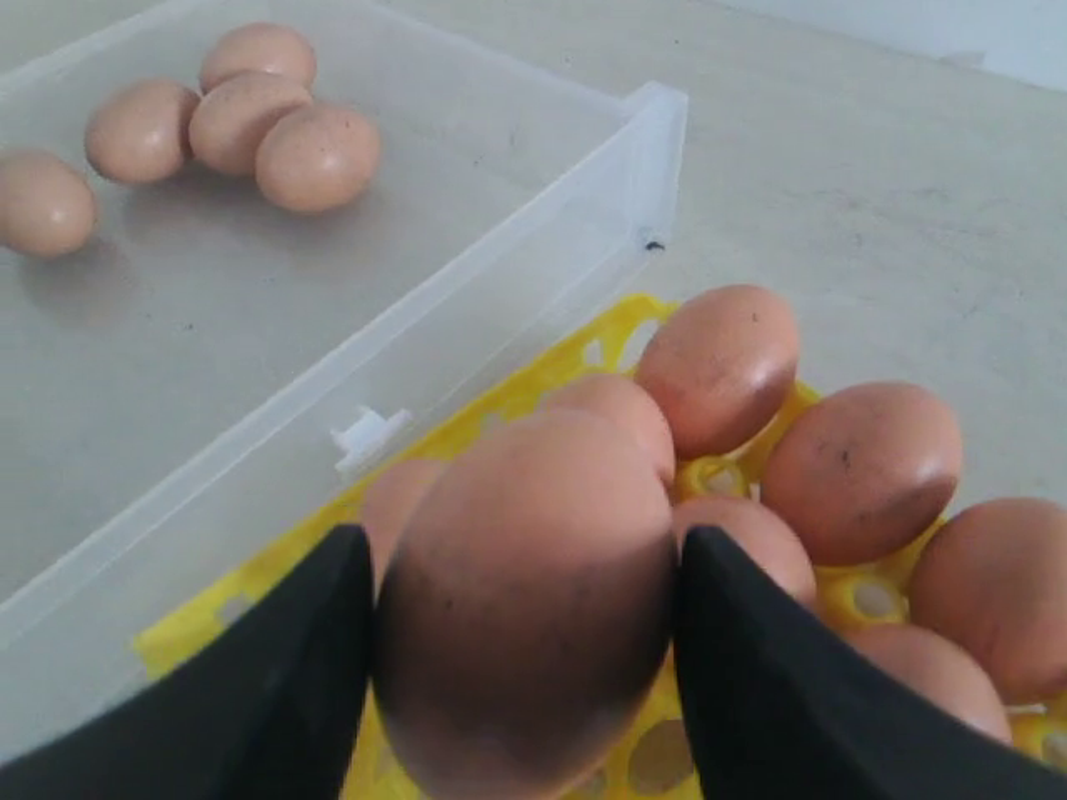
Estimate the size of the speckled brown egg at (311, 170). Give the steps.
Real size ~ 4.8 cm
Edges: (292, 210), (343, 109)
Size in pixels = sqrt((343 - 292)**2 + (210 - 109)**2) = 113 px
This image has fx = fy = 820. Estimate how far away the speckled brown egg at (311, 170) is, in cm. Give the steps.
Distance = focal length * real size / size in pixels = 820 * 4.8 / 113 = 34.8 cm
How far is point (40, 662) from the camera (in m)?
0.204
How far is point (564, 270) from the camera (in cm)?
31.6
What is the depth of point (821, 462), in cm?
21.3
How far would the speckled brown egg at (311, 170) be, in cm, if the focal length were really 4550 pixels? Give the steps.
Distance = focal length * real size / size in pixels = 4550 * 4.8 / 113 = 193.3 cm
